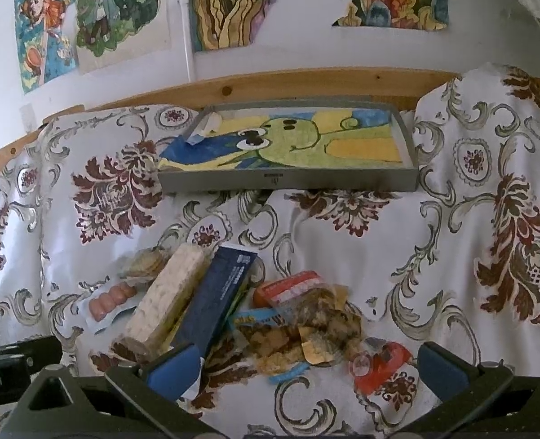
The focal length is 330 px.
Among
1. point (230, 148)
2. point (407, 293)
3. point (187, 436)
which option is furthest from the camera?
point (230, 148)

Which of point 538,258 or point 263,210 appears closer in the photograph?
point 538,258

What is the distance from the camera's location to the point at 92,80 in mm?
704

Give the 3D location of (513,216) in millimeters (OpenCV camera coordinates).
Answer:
(233, -11, 264)

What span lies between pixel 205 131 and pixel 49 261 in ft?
1.139

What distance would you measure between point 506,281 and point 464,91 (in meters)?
0.340

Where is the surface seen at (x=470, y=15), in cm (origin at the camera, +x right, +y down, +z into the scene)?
(39.0, -44.4, 51.2)

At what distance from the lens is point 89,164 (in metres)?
0.483

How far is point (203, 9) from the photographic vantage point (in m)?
0.603

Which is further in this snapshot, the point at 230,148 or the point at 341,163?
the point at 230,148

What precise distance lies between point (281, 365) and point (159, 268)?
0.176 metres

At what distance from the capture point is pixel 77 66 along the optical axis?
690 millimetres

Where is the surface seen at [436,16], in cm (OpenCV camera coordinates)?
(31.6, -42.9, 53.4)

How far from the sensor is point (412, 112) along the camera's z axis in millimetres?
534

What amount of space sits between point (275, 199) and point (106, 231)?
236 millimetres

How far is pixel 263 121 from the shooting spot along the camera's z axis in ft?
2.026

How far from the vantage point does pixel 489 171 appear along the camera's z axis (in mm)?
343

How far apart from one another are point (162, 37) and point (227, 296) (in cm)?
61.5

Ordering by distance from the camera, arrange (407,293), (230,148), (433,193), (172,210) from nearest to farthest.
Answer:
1. (407,293)
2. (433,193)
3. (172,210)
4. (230,148)

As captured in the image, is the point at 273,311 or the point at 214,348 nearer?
the point at 214,348

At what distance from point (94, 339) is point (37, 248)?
0.198 meters

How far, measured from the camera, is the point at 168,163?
479 millimetres

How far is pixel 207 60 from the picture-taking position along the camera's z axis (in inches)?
25.95
